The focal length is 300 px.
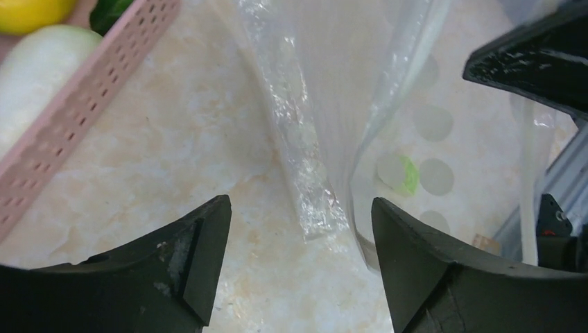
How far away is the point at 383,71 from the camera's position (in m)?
0.380

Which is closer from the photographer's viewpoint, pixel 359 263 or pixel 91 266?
pixel 91 266

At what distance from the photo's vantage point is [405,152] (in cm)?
37.2

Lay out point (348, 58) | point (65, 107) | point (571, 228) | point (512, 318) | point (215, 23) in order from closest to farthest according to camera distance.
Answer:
point (512, 318) < point (65, 107) < point (215, 23) < point (348, 58) < point (571, 228)

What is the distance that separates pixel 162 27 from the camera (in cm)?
28.6

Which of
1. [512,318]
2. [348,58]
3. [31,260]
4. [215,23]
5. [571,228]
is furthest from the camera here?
[571,228]

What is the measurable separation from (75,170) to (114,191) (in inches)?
1.41

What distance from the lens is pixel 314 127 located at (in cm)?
33.7

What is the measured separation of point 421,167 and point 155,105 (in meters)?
0.312

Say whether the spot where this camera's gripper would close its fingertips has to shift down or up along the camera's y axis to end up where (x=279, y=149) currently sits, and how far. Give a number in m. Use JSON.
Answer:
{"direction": "up", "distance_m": 0.037}

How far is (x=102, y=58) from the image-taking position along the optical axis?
20.8 centimetres

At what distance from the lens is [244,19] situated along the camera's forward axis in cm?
32.8

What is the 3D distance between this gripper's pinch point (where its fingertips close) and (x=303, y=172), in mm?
177

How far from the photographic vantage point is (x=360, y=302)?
326mm

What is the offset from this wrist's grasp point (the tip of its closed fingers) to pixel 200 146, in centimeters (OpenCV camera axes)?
(-9.7, -3.9, 14.6)

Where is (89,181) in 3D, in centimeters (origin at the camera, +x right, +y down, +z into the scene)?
(-18.4, 1.3, 26.1)

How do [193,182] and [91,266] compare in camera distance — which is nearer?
[91,266]

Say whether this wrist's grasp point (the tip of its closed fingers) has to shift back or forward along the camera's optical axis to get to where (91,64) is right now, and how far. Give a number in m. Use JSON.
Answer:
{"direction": "forward", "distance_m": 0.051}

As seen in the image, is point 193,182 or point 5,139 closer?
point 5,139

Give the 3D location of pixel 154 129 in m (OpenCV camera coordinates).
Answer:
(-0.137, -0.035, 0.283)

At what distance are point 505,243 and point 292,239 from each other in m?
0.305

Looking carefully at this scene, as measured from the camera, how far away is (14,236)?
0.239 meters

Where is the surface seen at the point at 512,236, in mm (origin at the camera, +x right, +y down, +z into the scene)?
(296, 97, 411)

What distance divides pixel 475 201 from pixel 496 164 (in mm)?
70

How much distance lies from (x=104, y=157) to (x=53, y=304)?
25.8 cm

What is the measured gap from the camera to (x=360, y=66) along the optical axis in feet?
1.198

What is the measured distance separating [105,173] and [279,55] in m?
0.211
